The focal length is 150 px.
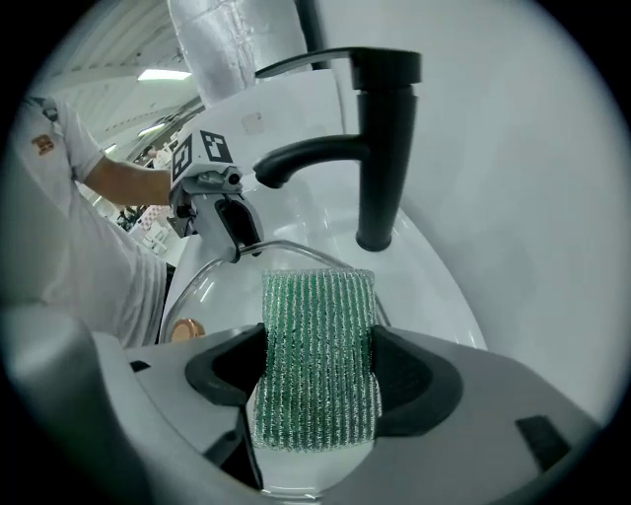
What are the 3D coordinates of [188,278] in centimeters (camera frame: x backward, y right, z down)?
(-21.3, -22.8, 4.6)

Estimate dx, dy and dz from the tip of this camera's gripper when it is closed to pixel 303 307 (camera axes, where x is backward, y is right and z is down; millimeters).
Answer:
(19, -2, -20)

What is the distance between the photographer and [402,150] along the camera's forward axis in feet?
0.27

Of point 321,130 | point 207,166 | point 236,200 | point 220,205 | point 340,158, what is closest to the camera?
point 340,158

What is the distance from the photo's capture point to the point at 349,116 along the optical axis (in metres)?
0.32

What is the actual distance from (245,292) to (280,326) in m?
0.13

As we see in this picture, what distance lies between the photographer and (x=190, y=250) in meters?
0.25

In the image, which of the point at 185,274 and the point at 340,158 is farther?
the point at 185,274

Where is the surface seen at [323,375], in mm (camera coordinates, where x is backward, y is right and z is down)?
(-70, 4, 69)

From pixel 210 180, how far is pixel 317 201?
17.4 cm

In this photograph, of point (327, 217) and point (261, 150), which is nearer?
point (327, 217)

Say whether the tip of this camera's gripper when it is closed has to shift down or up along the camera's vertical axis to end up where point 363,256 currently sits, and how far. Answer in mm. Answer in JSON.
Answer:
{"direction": "up", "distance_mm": 48}

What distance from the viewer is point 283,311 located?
86 mm

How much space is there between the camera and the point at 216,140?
0.17m

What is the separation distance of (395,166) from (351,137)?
37 mm

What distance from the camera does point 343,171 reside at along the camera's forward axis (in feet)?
0.97

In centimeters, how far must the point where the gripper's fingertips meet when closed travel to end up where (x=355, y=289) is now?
4.5

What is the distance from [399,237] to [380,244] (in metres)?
0.04

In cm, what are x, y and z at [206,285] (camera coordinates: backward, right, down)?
(-19.2, -16.8, 4.9)

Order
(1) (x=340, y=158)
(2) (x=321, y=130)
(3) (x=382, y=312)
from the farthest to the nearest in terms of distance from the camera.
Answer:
(2) (x=321, y=130) > (3) (x=382, y=312) > (1) (x=340, y=158)

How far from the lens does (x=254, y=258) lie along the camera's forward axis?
21.0 centimetres

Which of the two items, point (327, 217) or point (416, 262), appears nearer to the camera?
point (416, 262)

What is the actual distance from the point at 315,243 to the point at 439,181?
178 millimetres

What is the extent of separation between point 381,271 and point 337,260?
0.05 metres

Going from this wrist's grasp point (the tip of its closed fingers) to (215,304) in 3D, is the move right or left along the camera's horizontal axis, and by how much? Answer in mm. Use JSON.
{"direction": "left", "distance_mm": 136}

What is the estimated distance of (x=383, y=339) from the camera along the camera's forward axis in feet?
0.22

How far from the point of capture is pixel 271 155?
0.305 feet
